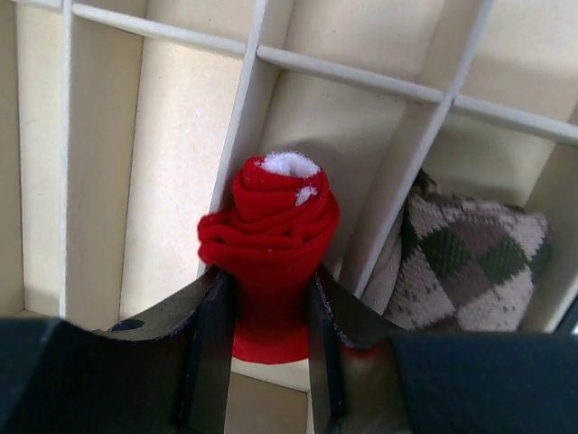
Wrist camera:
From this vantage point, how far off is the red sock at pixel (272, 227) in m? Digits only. 0.116
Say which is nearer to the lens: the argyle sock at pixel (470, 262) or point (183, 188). argyle sock at pixel (470, 262)
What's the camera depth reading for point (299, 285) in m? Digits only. 0.118
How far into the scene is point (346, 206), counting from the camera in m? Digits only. 0.158
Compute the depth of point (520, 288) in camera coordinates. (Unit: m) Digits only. 0.109
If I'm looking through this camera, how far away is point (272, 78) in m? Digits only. 0.136
